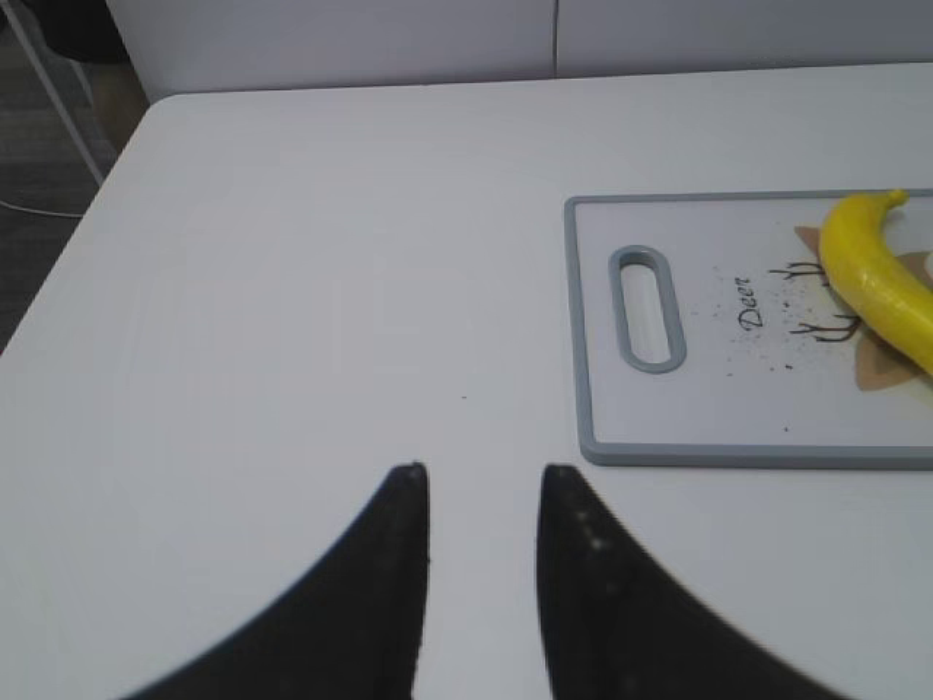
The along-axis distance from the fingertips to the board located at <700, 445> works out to 24.3 cm.
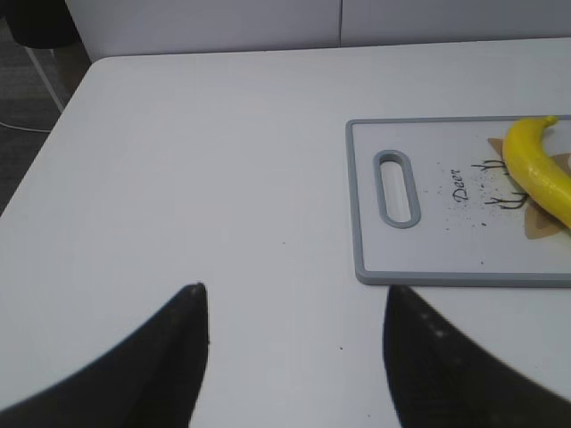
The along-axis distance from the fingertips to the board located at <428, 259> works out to 25.4 cm.
